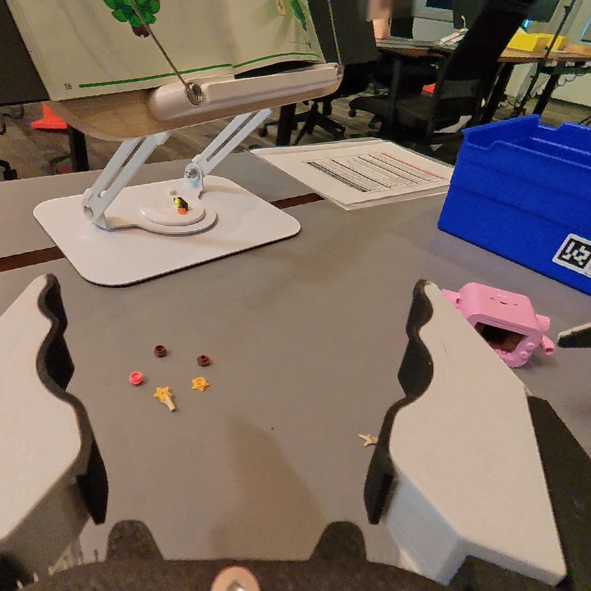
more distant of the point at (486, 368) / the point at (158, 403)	point at (158, 403)
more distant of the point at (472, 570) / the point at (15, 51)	point at (15, 51)
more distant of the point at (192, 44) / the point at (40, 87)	point at (192, 44)
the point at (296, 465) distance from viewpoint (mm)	210
